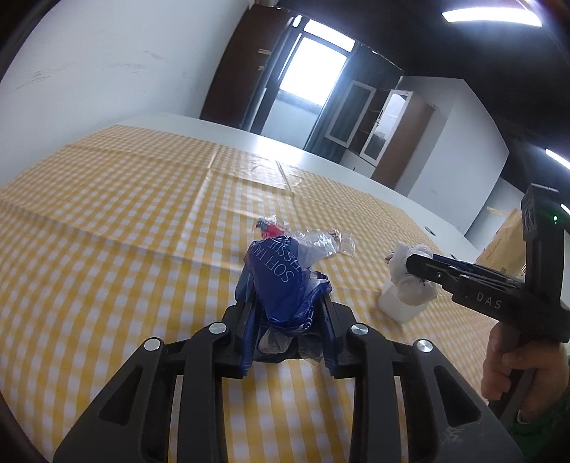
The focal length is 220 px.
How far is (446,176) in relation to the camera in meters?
2.18

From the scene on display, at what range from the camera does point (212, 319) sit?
7.05 inches

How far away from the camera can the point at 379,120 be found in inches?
95.39

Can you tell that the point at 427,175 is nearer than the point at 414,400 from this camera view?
No

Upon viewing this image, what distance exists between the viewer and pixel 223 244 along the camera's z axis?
268 mm

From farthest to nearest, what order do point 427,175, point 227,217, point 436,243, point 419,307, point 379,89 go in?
point 379,89 → point 427,175 → point 436,243 → point 227,217 → point 419,307

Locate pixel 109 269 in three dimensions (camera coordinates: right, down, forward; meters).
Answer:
(-0.176, 0.033, 0.162)

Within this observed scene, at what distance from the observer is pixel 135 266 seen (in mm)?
182

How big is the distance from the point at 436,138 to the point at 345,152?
4.619 ft

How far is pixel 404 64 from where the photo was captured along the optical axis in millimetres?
2307

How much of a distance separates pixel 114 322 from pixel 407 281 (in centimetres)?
26.5

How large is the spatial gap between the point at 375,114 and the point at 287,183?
2.81 meters

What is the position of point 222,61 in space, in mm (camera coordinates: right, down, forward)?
(-654, -1746, 1594)

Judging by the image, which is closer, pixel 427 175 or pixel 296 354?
pixel 296 354

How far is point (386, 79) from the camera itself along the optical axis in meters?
2.58

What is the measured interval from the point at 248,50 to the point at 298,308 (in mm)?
2413

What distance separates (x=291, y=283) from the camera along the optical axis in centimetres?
9.8

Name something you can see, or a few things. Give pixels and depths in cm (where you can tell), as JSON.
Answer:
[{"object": "crumpled blue tissue wrapper", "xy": [278, 278], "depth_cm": 10.0}, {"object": "cardboard box", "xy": [506, 242]}]
